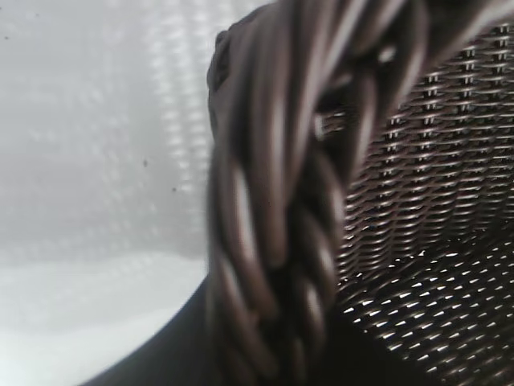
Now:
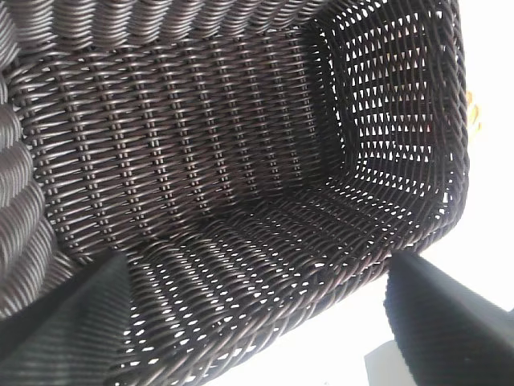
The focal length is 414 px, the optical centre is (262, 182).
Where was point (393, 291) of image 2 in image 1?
on the gripper
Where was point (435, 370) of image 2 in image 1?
on the gripper
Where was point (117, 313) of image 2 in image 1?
on the gripper
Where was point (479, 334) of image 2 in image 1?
on the gripper
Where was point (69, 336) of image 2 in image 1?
on the gripper
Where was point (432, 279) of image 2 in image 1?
on the gripper
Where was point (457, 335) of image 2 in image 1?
on the gripper
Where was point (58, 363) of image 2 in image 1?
on the gripper
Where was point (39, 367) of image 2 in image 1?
on the gripper
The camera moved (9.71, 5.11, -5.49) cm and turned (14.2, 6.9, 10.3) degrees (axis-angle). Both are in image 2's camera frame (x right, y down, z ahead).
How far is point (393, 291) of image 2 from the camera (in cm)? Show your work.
Match in image 1: it moves with the camera, so can't triangulate
Depth ≈ 12.2 cm
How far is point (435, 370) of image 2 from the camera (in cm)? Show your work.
Match in image 1: it moves with the camera, so can't triangulate
Depth ≈ 10.1 cm
